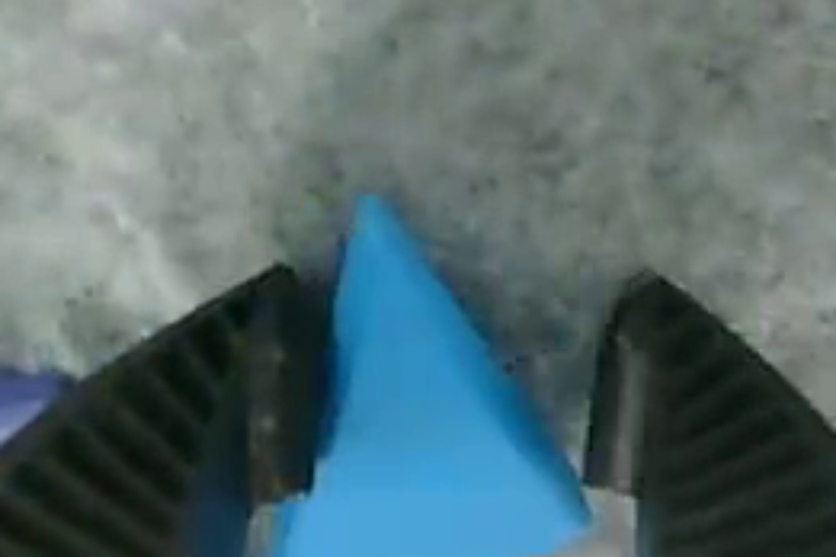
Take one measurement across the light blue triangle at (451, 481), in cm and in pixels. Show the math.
Actual size: about 2.2 cm
Edges: (326, 449), (586, 517)
Apparent size = sqrt((586 - 326)^2 + (517 - 449)^2) = 269 px
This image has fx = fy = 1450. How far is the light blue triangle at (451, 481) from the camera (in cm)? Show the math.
Depth = focal length * actual size / apparent size = 1450 * 2.2 / 269 = 11.9 cm
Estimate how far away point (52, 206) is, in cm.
11.2
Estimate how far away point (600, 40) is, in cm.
10.4
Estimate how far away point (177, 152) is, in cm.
10.9
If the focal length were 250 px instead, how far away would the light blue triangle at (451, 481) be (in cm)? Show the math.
Depth = focal length * actual size / apparent size = 250 * 2.2 / 269 = 2.0 cm
